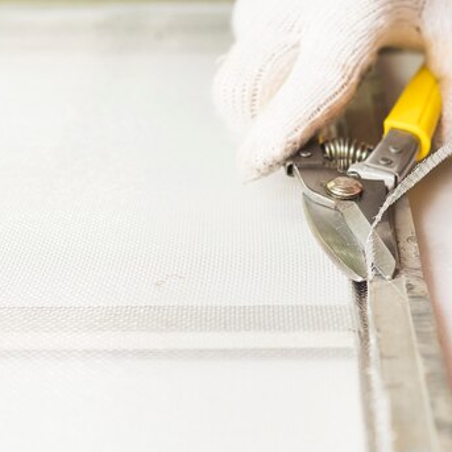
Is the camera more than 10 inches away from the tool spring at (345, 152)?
Yep.
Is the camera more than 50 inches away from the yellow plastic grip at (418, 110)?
Nope.
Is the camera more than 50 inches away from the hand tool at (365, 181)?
Nope.
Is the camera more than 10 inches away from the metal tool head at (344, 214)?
Yep.
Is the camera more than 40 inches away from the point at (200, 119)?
Nope.
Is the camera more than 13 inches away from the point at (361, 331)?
Yep.
